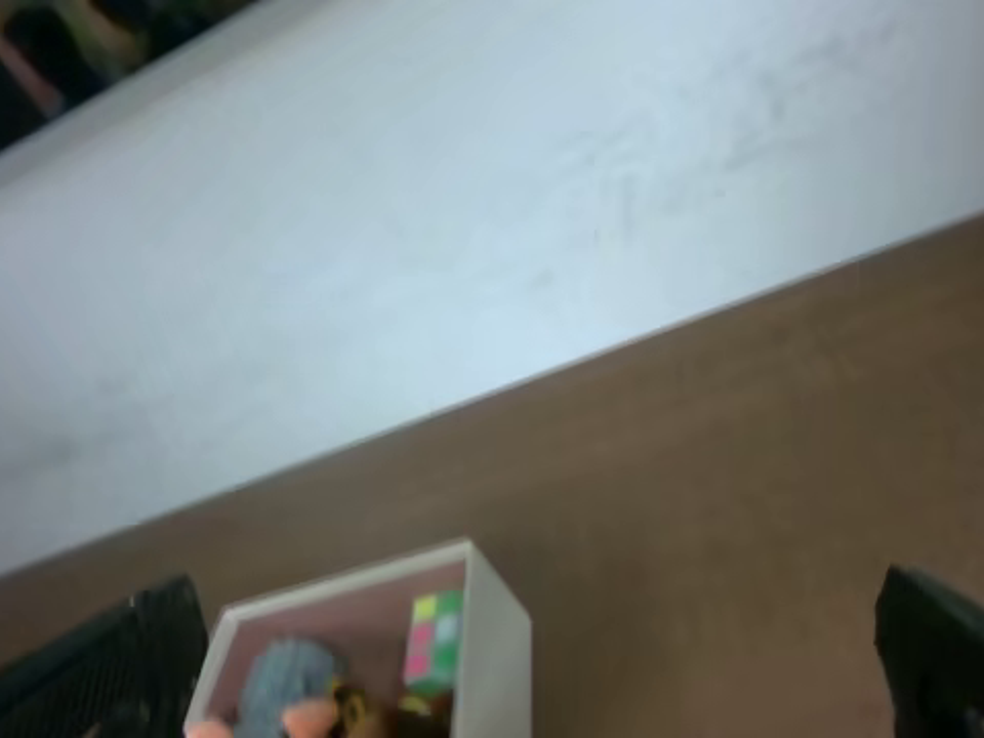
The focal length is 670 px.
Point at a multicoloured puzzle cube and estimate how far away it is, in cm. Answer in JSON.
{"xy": [435, 616], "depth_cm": 41.4}
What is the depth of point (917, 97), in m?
0.521
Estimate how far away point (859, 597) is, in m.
0.373
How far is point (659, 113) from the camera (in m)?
0.528
